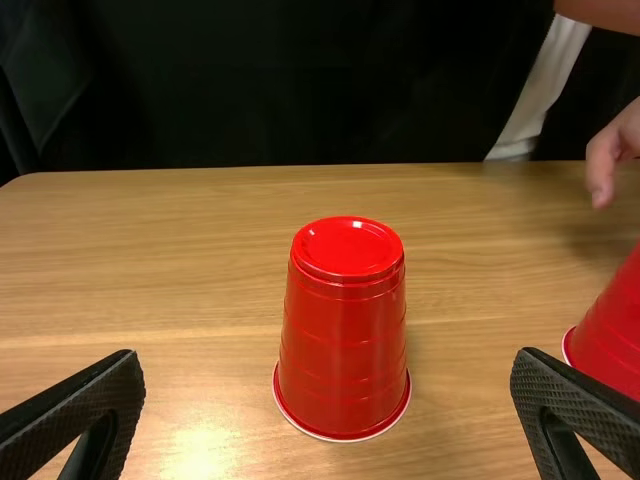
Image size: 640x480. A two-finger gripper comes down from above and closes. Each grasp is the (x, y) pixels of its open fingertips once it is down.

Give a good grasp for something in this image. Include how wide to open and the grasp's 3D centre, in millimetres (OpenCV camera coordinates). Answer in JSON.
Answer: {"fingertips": [[268, 295], [421, 305]], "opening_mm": 86, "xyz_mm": [11, 35, 220]}

